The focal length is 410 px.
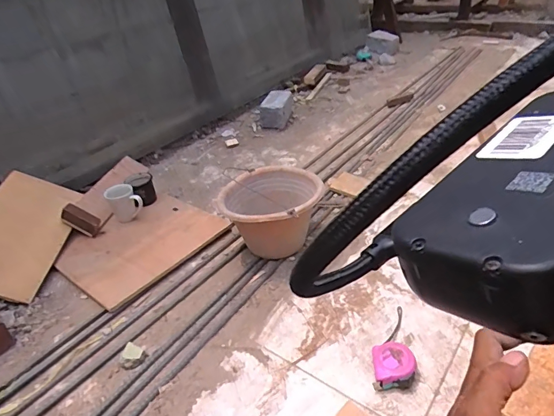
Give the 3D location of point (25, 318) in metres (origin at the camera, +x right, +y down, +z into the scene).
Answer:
(-0.610, 0.268, 0.999)

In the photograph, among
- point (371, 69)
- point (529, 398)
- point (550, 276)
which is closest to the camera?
point (550, 276)

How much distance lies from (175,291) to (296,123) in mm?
1086

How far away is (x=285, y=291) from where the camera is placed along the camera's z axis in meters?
0.993

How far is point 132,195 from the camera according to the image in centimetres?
125.2

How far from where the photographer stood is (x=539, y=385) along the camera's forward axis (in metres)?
0.264

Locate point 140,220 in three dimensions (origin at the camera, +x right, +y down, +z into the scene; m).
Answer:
(-0.437, 0.038, 1.321)

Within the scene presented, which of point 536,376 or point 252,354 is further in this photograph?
point 252,354

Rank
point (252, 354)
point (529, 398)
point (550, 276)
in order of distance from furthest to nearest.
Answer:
point (252, 354) > point (529, 398) > point (550, 276)

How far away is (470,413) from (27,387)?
2.919ft

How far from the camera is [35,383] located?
2.773 feet

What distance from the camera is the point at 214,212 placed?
1340 millimetres

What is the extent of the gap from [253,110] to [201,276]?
44.70 inches

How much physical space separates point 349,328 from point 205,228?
530mm

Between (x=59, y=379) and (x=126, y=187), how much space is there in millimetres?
592

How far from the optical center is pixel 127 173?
60.03 inches

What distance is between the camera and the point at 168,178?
1.598m

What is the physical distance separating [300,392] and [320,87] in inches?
71.28

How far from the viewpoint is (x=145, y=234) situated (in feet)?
4.044

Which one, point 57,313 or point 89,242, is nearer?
point 57,313

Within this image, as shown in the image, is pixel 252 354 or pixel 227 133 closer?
pixel 252 354

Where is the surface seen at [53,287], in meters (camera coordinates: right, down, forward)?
(-0.595, 0.210, 1.097)

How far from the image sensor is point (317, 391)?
77.0 cm
